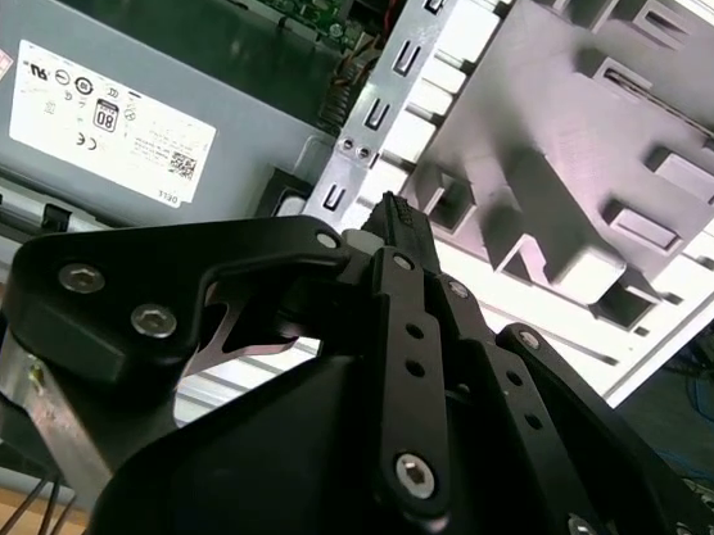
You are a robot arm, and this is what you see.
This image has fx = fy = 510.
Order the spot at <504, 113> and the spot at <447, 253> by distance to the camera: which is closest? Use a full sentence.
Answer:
In the depth comparison of the spot at <504, 113> and the spot at <447, 253>, the closer one is the spot at <504, 113>.
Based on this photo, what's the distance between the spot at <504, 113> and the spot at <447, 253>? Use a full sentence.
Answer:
The spot at <447, 253> lies at a distance from the spot at <504, 113> of about 12 cm.
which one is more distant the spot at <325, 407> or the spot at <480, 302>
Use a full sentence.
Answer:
For the spot at <325, 407> versus the spot at <480, 302>, the deeper object is the spot at <480, 302>.
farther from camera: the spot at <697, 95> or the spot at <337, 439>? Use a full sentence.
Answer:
Of the spot at <697, 95> and the spot at <337, 439>, the camera is farther from the spot at <697, 95>.
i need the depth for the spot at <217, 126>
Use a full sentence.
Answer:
Seen from the camera, the spot at <217, 126> lies at a depth of 20 cm.
